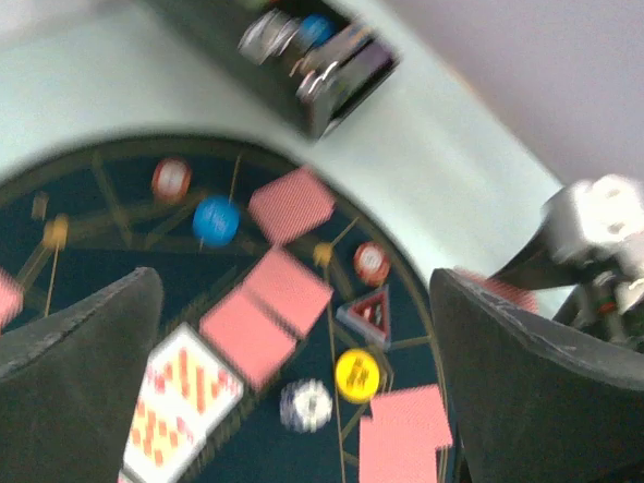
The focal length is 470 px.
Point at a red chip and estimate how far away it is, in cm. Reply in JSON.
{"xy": [371, 260], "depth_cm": 57.2}
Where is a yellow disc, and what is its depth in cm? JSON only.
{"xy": [357, 367], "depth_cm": 51.2}
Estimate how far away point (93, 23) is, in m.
0.619
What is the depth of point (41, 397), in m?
0.082
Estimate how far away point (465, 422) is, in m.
0.119
